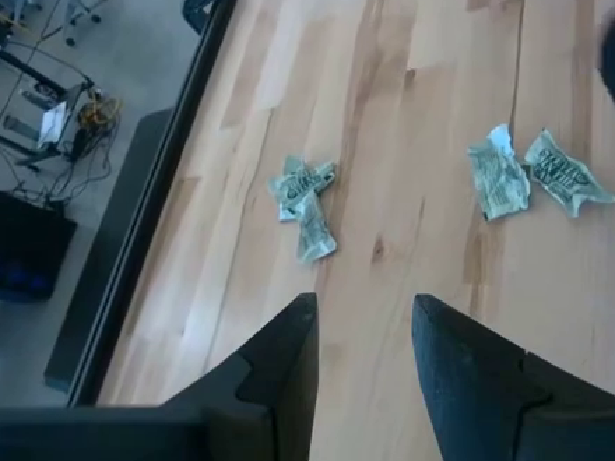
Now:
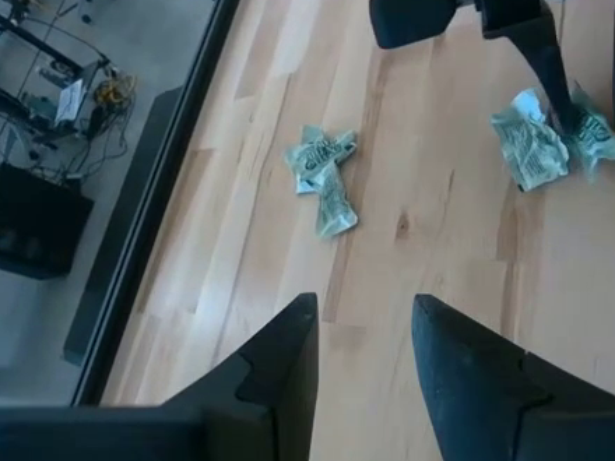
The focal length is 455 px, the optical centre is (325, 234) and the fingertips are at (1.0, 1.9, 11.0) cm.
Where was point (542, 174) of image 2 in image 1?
[505, 205]
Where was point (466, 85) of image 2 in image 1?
[435, 120]
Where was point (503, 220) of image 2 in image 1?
[469, 245]
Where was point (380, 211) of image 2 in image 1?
[357, 238]
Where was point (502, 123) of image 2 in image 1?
[477, 154]
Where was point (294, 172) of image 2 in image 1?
[276, 201]
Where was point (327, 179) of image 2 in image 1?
[308, 207]
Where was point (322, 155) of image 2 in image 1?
[302, 185]
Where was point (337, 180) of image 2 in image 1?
[317, 209]
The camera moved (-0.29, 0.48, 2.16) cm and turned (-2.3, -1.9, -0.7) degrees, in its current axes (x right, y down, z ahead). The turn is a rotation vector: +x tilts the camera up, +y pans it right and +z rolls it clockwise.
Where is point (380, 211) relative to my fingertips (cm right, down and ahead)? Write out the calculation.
Same point in image 1: (357, 238)
Lens distortion: small
Corrected for the turn = (357, 238) rotated by (2.3, 1.9, 0.7) degrees = (372, 220)
Parallax in y = 220 − 211 = 9 px, too small to triangulate
Estimated depth ≈ 30.2 cm
Right of the camera = (x − centre x) × depth / focal length = (380 − 325) × 30.2 / 455 = 3.7 cm
Down from the camera = (y − centre y) × depth / focal length = (211 − 234) × 30.2 / 455 = -1.5 cm
Offset = (right, down, depth) − fingertips = (3.7, -1.5, 30.2) − (1.0, 1.9, 11.0) = (2.7, -3.4, 19.2) cm
Would closing now pinch that exact spot? no
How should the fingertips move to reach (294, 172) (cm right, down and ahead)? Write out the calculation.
Same point in image 1: (276, 201)
Lens distortion: small
Corrected for the turn = (276, 201) rotated by (2.3, 1.9, 0.7) degrees = (292, 182)
Parallax in y = 182 − 172 = 10 px
Pixels from centre = 182 − 234 = -52 px
Depth = (focal length × move down − pixels from centre × move ahead) / parallax = (455 × 0.48 − (-52) × 2.16) / 10 = (218.4 − (-112.32)) / 10 = 330.72 / 10 = 33.1 cm
Right of the camera = (x − centre x) × depth / focal length = (294 − 325) × 33.1 / 455 = -2.3 cm
Down from the camera = (y − centre y) × depth / focal length = (172 − 234) × 33.1 / 455 = -4.5 cm
Offset = (right, down, depth) − fingertips = (-2.3, -4.5, 33.1) − (1.0, 1.9, 11.0) = (-3.3, -6.4, 22.1) cm
Would closing now pinch that exact spot? no
